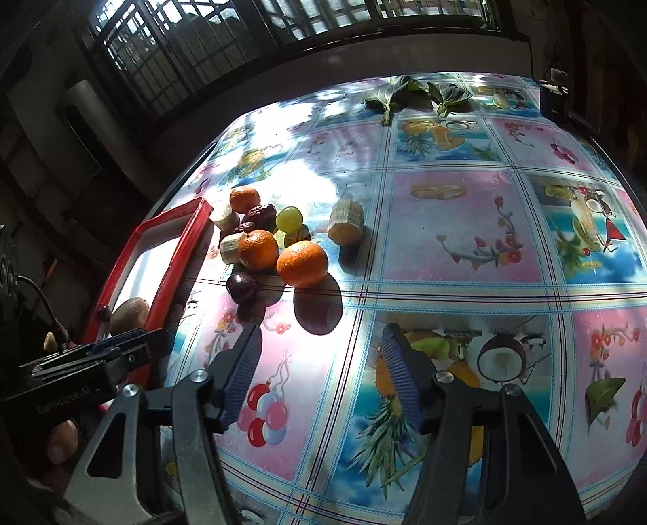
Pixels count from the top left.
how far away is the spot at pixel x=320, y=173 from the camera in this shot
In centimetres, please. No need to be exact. 28
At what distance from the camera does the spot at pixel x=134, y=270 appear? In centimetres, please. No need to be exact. 33
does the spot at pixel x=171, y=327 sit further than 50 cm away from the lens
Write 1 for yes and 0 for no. 0
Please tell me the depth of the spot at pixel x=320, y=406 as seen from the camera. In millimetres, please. 134
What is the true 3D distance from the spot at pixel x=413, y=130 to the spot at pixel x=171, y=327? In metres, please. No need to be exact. 0.38
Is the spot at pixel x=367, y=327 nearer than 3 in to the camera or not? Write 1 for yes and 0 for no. 0
